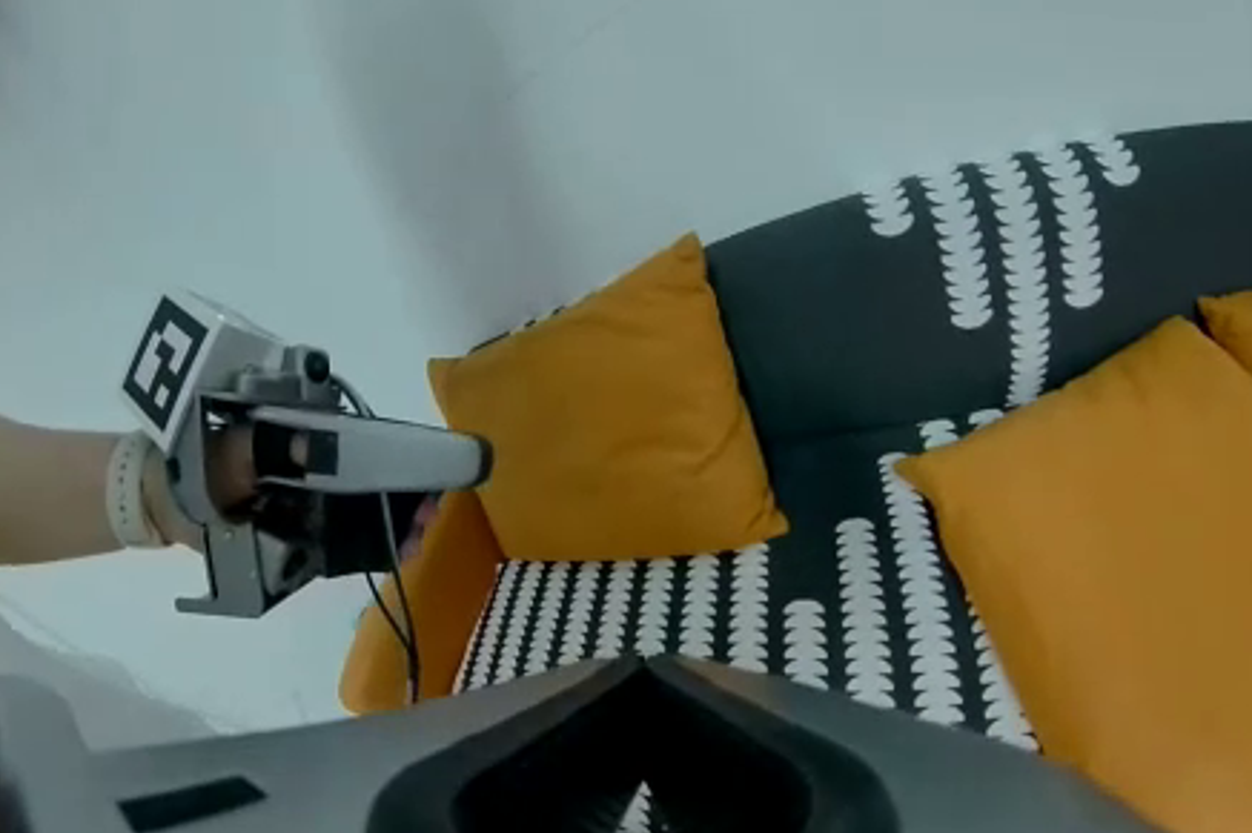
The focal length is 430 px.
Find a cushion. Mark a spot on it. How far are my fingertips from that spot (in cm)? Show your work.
Where the fingertips would meet: pixel (625, 637), depth ≈ 10.7 cm
Cushion: pixel (611, 410), depth ≈ 51.5 cm
Forward = object depth − fingertip depth = 51.5 − 10.7 = 40.8 cm
Right of the fingertips ≈ -4.2 cm
Down from the fingertips ≈ -8.1 cm
Straight-line distance = √(forward² + right² + down²) = √(40.8² + (-4.2)² + (-8.1)²) = 41.8 cm
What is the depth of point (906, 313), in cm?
44.5
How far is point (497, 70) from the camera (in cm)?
42.2
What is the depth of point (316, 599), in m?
1.009
